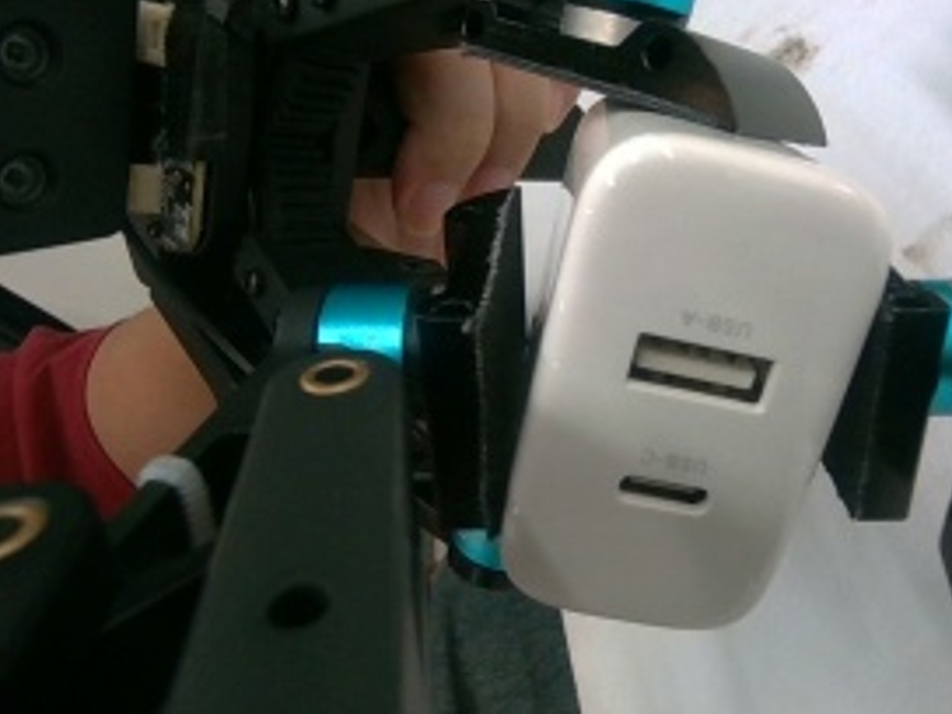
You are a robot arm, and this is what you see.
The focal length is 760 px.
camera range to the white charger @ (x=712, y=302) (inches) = 3.5
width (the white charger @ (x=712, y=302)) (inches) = 1.4
